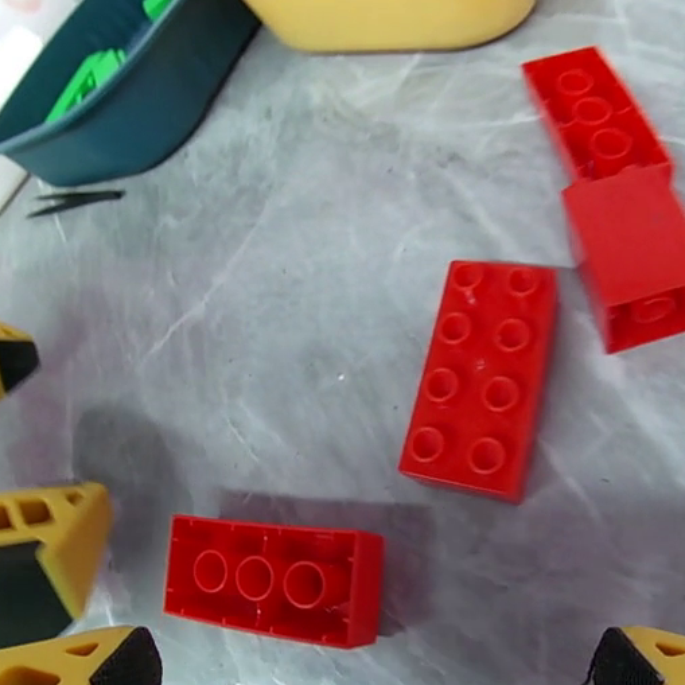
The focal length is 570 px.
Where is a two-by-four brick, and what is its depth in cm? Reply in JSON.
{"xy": [482, 378], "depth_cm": 14.7}
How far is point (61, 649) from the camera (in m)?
0.075
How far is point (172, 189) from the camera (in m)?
0.258
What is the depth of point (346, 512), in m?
0.170
